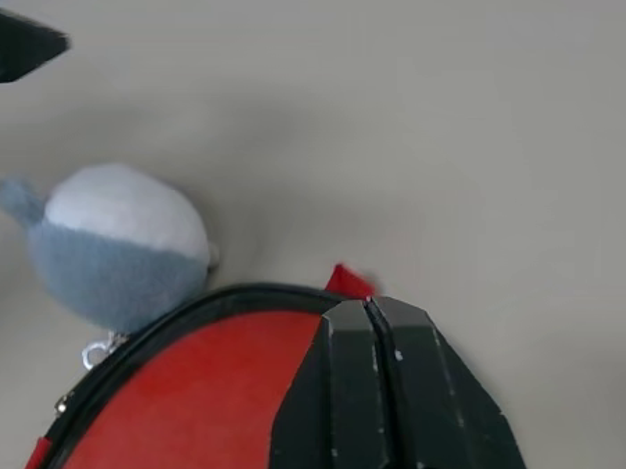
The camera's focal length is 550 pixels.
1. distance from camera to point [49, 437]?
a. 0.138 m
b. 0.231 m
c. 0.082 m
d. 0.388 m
b
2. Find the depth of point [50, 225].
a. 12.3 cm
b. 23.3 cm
b
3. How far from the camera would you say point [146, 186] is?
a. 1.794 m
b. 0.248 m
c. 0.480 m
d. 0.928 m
b
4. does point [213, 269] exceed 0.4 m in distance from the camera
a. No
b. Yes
a
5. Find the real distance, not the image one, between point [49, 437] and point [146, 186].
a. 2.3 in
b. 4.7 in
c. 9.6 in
b
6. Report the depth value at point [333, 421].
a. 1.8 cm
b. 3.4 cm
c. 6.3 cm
c
